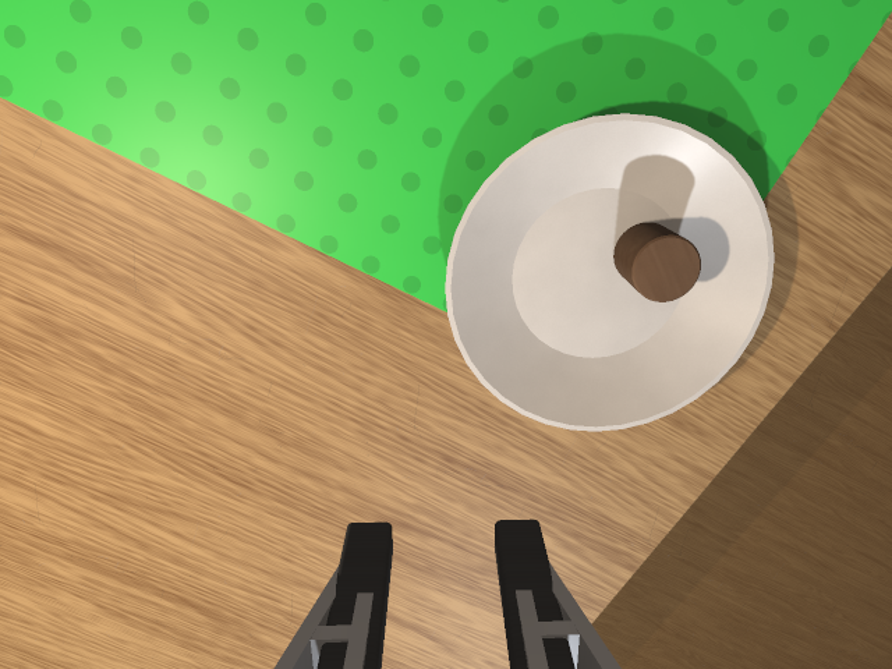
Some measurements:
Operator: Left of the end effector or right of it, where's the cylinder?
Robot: Right
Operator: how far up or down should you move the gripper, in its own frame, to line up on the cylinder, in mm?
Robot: Up by 1 millimeter
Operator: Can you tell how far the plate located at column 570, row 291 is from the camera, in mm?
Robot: 349 millimeters
